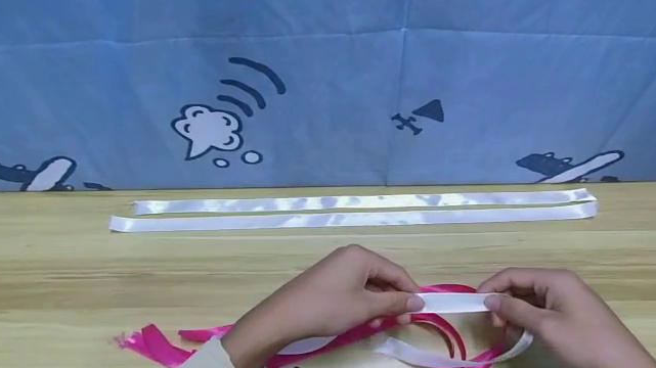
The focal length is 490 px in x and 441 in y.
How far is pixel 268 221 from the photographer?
1.887 ft

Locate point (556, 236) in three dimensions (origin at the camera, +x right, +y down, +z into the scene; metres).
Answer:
(0.261, 0.066, 0.550)

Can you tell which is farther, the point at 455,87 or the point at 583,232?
the point at 583,232

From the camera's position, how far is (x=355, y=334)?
0.49 m

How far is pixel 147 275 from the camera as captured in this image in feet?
1.79

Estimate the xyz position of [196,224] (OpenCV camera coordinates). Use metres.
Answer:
(-0.150, 0.051, 0.569)

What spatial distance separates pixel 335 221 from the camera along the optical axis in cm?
57.5

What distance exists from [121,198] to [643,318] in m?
0.60

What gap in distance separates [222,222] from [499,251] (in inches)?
12.50

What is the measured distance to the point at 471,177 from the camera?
22.99 inches

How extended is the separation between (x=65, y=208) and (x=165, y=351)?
9.76 inches

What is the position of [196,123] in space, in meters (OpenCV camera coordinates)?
(-0.138, -0.071, 0.521)

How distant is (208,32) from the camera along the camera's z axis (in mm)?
429

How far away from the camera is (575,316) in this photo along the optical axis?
1.183 ft

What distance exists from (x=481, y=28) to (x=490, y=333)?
1.082 ft

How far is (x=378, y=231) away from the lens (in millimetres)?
561

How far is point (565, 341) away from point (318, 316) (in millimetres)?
182

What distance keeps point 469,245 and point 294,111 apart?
256 mm

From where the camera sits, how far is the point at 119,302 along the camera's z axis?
52.5 centimetres
